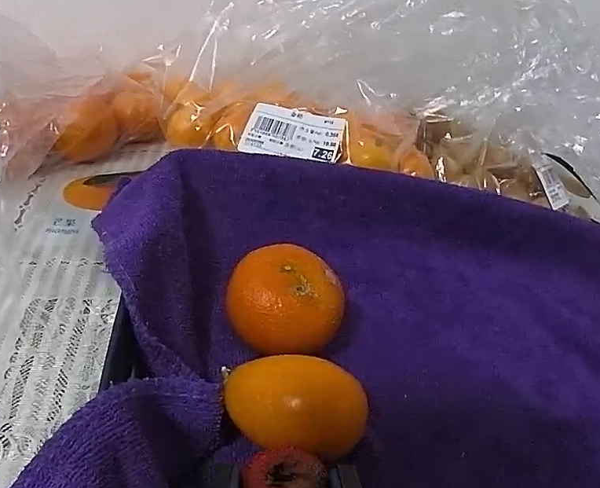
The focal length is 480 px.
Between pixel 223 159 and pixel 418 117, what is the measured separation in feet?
0.519

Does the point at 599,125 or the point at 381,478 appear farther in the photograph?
the point at 599,125

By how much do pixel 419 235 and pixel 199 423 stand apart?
154mm

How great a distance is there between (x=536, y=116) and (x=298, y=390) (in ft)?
0.872

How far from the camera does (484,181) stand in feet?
0.945

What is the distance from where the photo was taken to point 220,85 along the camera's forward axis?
0.296 meters

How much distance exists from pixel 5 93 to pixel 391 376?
0.763 feet

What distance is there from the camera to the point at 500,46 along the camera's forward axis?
0.311 m

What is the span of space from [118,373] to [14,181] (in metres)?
0.154

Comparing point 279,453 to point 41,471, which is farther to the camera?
point 279,453

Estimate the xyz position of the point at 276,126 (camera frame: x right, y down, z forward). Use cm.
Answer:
(-1.3, -7.2, 28.6)

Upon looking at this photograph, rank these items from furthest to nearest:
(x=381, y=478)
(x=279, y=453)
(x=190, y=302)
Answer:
(x=190, y=302)
(x=381, y=478)
(x=279, y=453)

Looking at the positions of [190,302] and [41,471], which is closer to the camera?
[41,471]

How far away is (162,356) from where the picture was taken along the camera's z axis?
0.451 ft

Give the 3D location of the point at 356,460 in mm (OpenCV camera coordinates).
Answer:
(18, 67, 139)

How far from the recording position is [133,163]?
0.284 metres

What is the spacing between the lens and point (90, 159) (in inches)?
10.73

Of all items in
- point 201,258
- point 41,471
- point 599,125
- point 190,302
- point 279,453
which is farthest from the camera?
point 599,125

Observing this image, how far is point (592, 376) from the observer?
0.193m

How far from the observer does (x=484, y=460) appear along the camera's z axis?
14.7 centimetres

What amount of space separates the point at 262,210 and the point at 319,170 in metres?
0.033

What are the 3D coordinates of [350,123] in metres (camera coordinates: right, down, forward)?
(0.030, -0.073, 0.285)

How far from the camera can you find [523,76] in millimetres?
304
